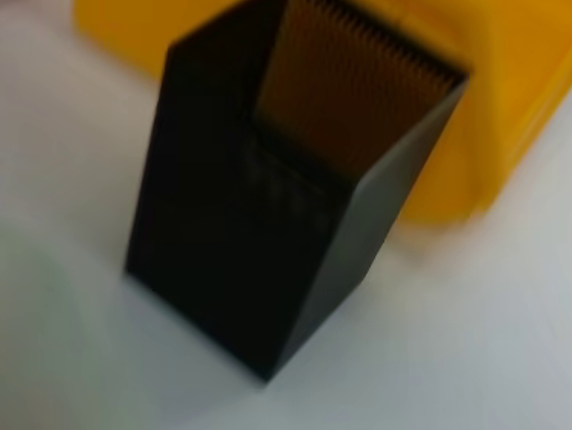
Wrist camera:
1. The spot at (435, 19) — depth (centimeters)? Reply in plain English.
33.8 cm, roughly.
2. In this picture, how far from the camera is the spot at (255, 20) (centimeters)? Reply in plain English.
The depth is 32.8 cm.
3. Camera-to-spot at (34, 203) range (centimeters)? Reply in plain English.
Around 37.8 cm.
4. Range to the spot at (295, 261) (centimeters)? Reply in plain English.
I'd say 30.2 cm.
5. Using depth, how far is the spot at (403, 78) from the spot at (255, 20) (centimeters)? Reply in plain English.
Best guess: 5.6 cm.
